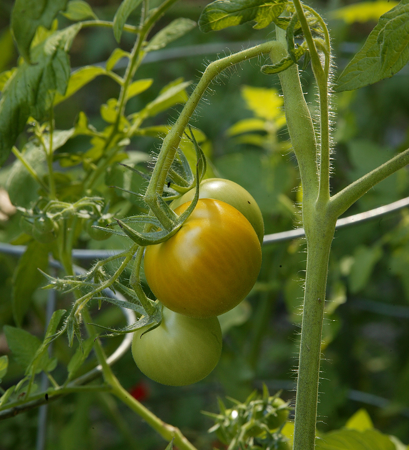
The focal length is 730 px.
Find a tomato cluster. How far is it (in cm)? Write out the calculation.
Position in the image: (198, 281)
Edge pixels: (162, 382), (234, 184)
Apparent span = sqrt((234 - 162)^2 + (382 - 184)^2) = 211 px
True span: about 9.0 cm
Distance = focal length * true span / apparent span = 730 * 9.0 / 211 = 31.1 cm
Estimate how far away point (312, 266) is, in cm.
33.2
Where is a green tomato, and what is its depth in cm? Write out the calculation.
Position in the image: (229, 198)
Edge pixels: (191, 189), (262, 216)
Apparent span = sqrt((262 - 191)^2 + (216 - 189)^2) = 76 px
True span: about 3.5 cm
Distance = focal length * true span / apparent span = 730 * 3.5 / 76 = 33.6 cm
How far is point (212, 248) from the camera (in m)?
0.304
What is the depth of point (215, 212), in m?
0.310
